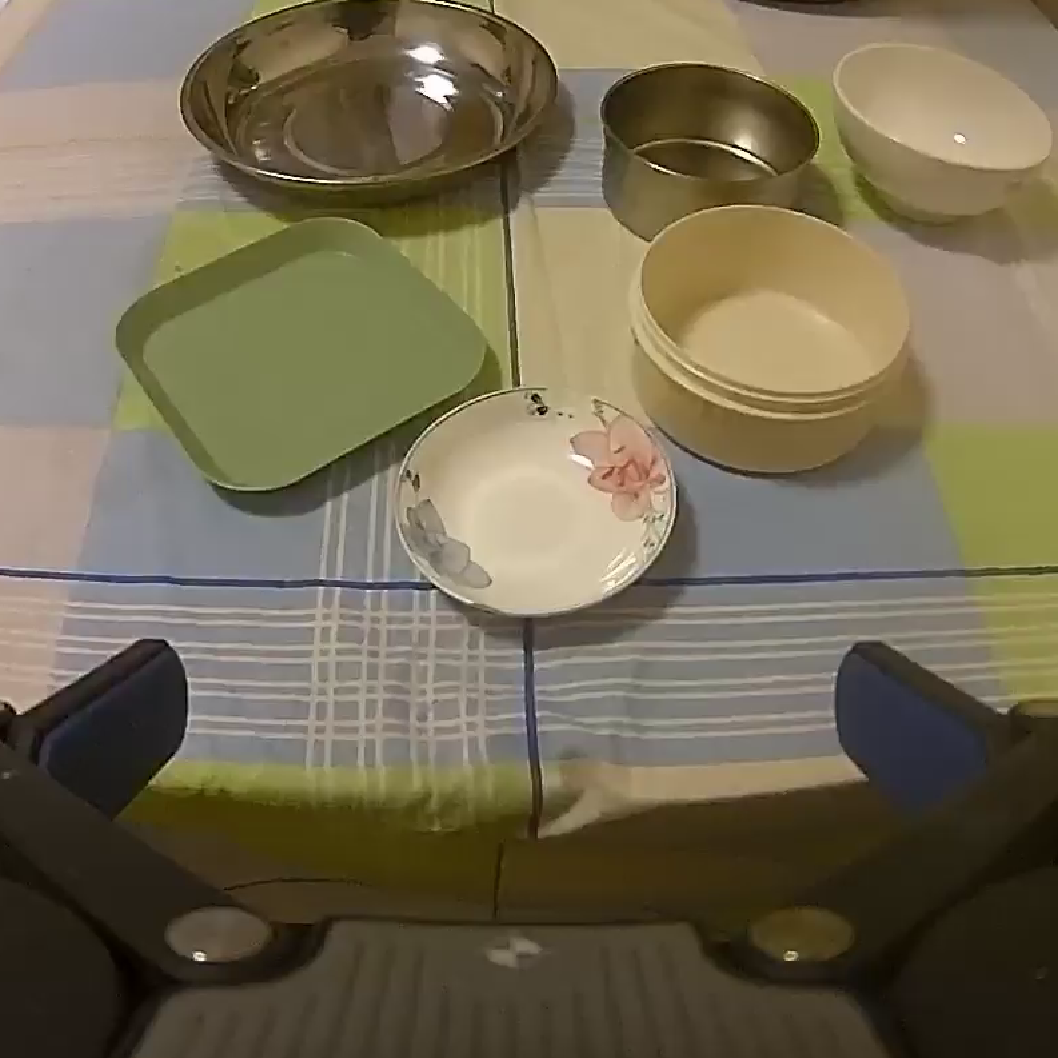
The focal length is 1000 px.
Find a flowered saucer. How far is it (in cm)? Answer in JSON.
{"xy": [538, 498], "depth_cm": 37.9}
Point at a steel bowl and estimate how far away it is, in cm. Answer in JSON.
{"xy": [710, 148], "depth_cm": 52.9}
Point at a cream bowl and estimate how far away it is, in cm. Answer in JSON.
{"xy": [773, 336], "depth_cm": 44.1}
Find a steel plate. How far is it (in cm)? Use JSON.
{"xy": [372, 102], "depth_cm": 56.0}
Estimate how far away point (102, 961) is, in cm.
5.3
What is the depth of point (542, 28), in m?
0.632
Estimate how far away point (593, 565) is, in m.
0.356
